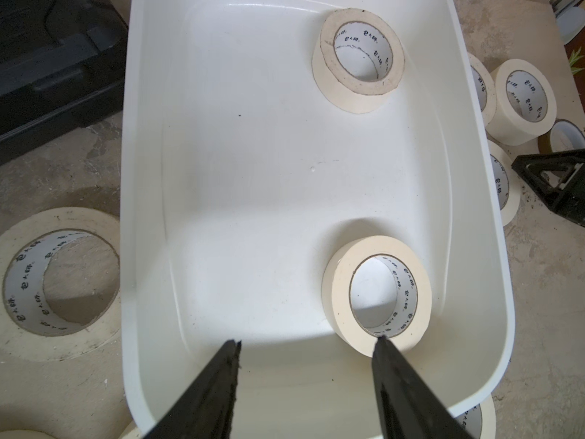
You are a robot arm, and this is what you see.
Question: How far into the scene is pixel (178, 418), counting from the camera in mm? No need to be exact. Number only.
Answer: 64

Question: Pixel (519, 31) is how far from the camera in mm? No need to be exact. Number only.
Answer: 413

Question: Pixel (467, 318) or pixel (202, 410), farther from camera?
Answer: pixel (467, 318)

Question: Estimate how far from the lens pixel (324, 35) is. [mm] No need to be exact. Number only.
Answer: 291

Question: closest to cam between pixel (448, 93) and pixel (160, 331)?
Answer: pixel (160, 331)

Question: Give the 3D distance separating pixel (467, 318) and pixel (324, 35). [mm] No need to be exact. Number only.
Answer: 343

